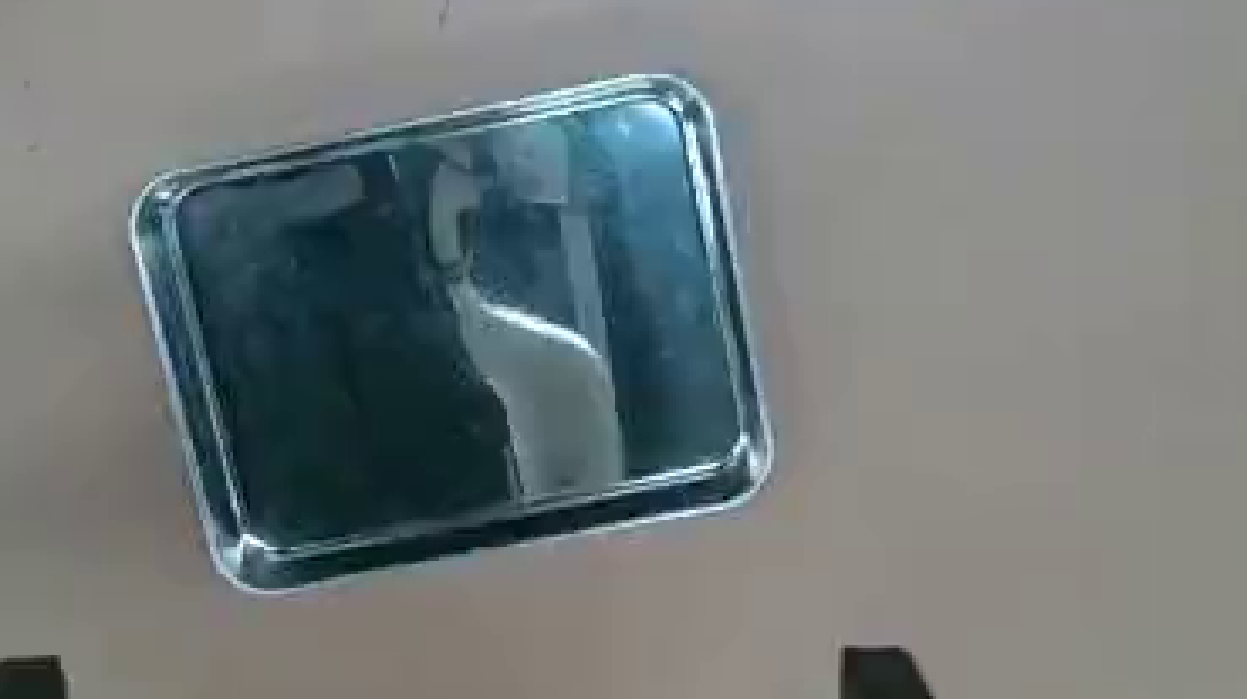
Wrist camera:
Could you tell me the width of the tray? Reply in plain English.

For the tray, the width is 266 mm.

